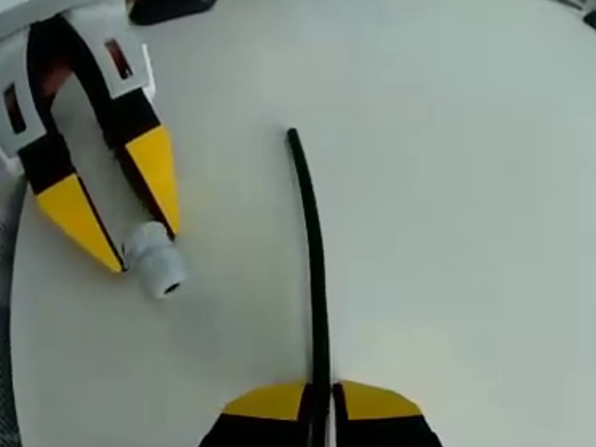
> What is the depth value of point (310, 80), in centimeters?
22.2 cm
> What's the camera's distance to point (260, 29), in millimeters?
268 mm
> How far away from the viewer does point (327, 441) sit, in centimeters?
11.0 cm
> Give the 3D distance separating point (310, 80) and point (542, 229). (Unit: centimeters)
17.9 cm
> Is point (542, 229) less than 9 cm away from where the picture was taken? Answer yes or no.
no
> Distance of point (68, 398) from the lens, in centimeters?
11.0 cm
